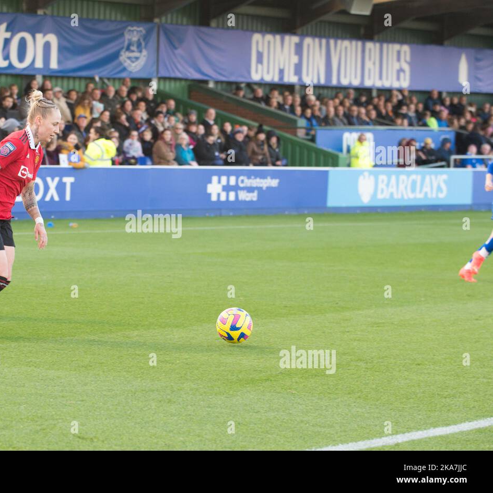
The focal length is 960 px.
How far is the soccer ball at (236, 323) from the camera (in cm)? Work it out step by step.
Edge pixels: (215, 325), (252, 325)
True span ~ 30.5 cm
Span in pixels = 252 - 215 = 37 px
Distance from the camera = focal length * true span / span in pixels = 960 * 30.5 / 37 = 791.4 cm
